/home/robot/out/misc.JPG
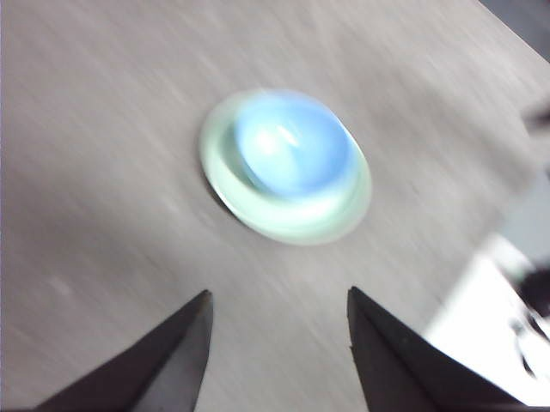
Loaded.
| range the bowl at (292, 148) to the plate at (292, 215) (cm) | 9 |
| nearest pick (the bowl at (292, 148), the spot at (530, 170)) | bowl at (292, 148) |
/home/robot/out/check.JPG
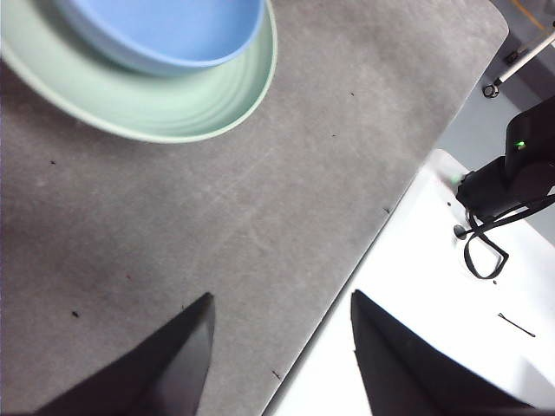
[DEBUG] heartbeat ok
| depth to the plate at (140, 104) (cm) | 31 |
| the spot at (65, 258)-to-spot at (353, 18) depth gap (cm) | 29 |
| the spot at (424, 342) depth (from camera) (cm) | 9 |
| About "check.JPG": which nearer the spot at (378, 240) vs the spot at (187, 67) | spot at (187, 67) |
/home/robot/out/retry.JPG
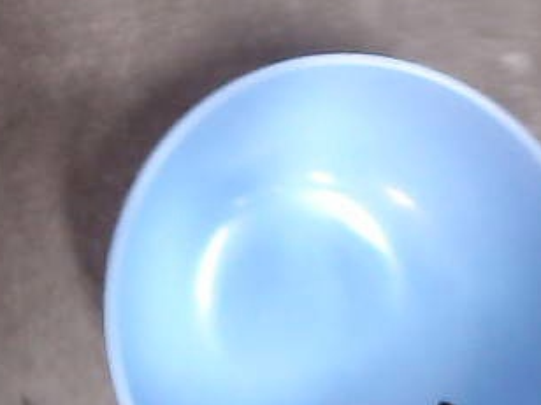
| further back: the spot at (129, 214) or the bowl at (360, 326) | bowl at (360, 326) |
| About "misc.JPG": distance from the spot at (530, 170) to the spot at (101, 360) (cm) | 65 |
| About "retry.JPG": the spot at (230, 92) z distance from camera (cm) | 21 |
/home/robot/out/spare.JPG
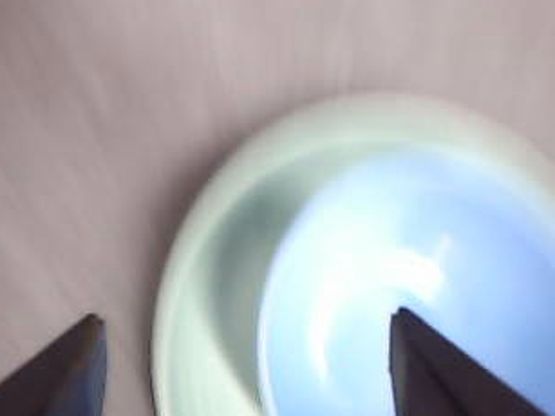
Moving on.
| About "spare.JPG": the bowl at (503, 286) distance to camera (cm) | 37 |
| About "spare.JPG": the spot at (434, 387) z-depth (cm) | 10 |
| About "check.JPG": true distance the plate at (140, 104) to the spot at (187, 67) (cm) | 6 |
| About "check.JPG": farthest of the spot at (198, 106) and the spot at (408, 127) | spot at (408, 127) |
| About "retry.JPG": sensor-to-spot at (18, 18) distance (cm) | 25 |
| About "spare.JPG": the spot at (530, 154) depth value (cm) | 43 |
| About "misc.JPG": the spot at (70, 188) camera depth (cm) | 39 |
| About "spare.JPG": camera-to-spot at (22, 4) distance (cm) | 37 |
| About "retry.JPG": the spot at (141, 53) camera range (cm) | 26 |
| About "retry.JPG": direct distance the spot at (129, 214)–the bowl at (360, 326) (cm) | 10 |
